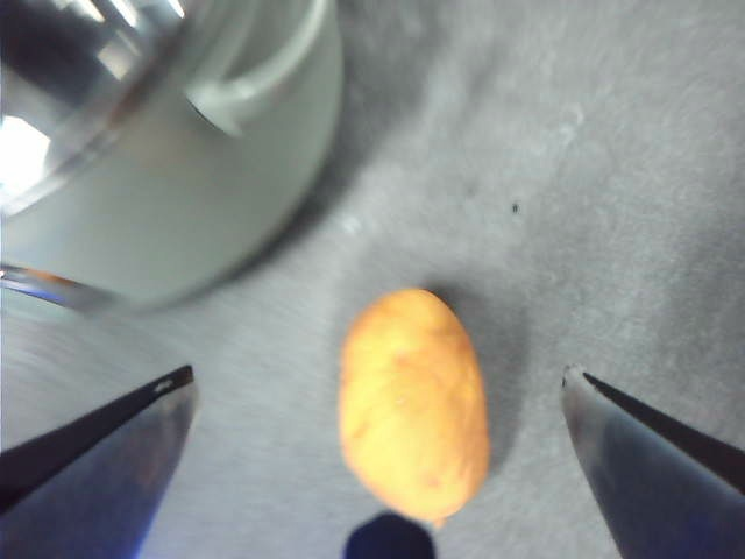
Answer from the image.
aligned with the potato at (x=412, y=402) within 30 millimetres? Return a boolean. false
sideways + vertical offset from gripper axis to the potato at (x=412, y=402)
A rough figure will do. 1 centimetre to the right, 5 centimetres down
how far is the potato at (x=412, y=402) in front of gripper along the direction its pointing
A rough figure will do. 6 centimetres
